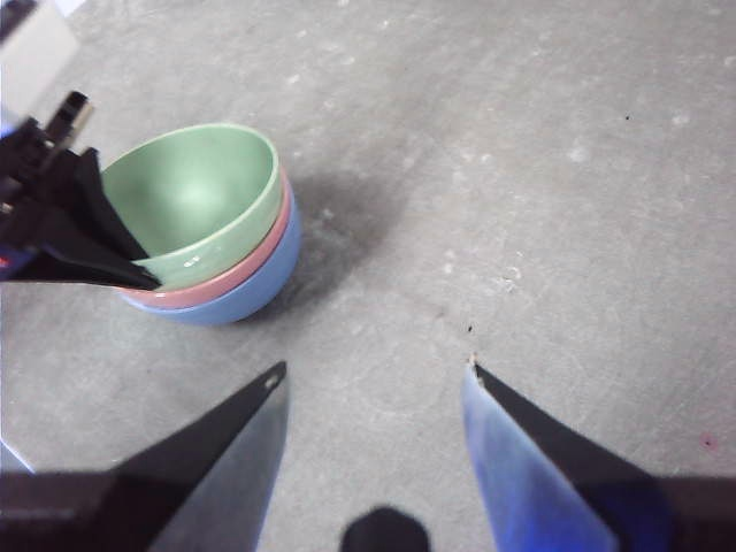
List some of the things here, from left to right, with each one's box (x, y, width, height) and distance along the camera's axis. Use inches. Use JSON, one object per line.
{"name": "pink bowl", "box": [118, 170, 173, 138], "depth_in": 12.9}
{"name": "blue bowl", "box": [121, 191, 180, 134], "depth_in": 14.1}

